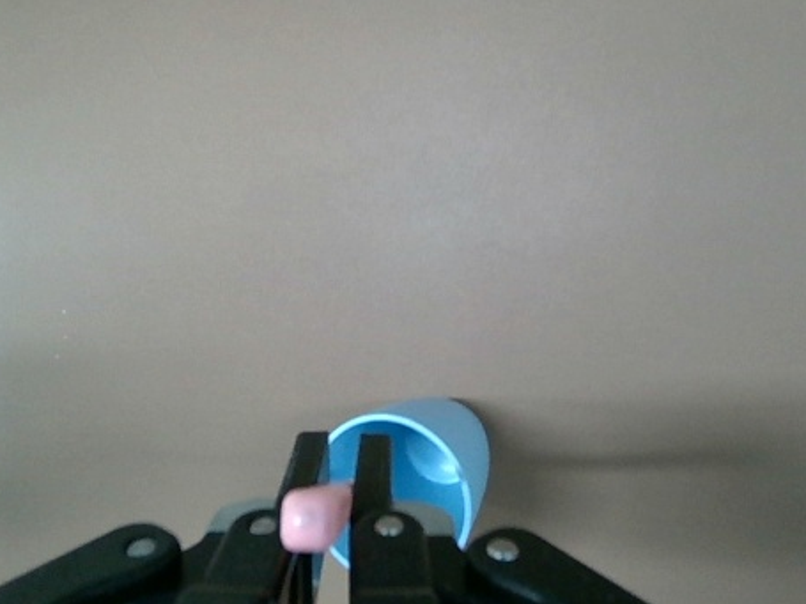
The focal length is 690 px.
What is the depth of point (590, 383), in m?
0.385
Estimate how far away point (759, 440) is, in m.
0.356
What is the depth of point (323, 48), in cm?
44.5
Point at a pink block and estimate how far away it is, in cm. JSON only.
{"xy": [312, 518], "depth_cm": 11.9}
